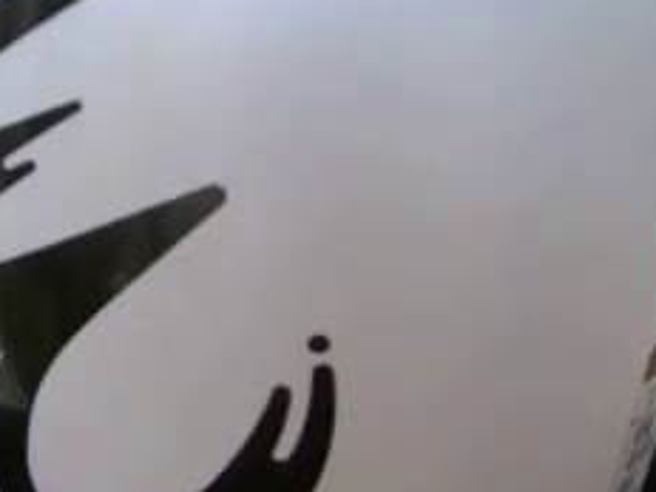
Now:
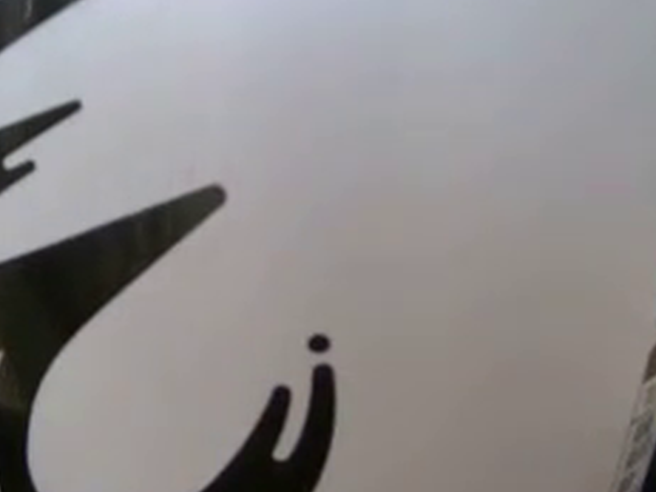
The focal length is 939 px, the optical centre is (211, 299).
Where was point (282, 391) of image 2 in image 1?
moved
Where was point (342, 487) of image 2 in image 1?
moved
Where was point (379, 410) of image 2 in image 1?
moved
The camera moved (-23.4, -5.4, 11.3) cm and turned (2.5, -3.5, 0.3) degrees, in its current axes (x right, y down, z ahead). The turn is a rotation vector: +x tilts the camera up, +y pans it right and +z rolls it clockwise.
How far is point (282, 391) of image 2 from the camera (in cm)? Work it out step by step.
Same point in image 1: it moved, so can't triangulate
Depth by eye: about 6.7 cm
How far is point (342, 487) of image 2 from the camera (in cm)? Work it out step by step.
Same point in image 1: it moved, so can't triangulate
Depth by eye: about 6.9 cm
